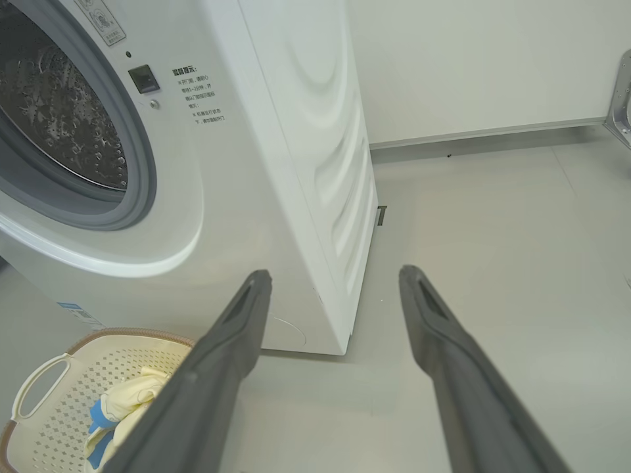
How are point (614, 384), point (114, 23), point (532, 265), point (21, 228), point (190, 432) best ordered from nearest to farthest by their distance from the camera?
1. point (190, 432)
2. point (114, 23)
3. point (614, 384)
4. point (21, 228)
5. point (532, 265)

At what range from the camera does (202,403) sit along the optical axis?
67 mm

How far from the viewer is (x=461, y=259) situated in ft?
2.260

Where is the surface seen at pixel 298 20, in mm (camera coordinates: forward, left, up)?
(397, 19, 251)

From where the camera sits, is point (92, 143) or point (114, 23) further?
point (92, 143)

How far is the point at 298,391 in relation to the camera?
555 mm

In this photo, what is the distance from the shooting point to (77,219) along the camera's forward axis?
0.500 metres

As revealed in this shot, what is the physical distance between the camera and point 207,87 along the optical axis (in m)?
0.288

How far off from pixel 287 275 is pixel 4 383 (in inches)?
33.24

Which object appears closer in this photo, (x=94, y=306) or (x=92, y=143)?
(x=92, y=143)

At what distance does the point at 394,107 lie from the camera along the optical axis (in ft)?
3.042

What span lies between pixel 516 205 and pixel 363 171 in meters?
0.401

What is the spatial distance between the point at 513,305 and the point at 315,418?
0.409 metres

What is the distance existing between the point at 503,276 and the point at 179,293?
0.602m

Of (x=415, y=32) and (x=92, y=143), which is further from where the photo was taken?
(x=415, y=32)

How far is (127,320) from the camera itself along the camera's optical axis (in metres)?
0.656

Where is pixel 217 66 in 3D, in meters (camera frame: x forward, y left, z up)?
(0.276, 0.079, 0.137)

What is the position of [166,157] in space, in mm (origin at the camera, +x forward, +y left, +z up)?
(378, 165, 88)

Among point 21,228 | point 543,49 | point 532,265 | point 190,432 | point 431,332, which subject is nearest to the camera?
point 190,432

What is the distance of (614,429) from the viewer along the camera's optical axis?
384 millimetres

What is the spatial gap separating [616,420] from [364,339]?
389 mm

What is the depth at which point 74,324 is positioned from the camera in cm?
86.9

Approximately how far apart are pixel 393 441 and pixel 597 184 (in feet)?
2.575
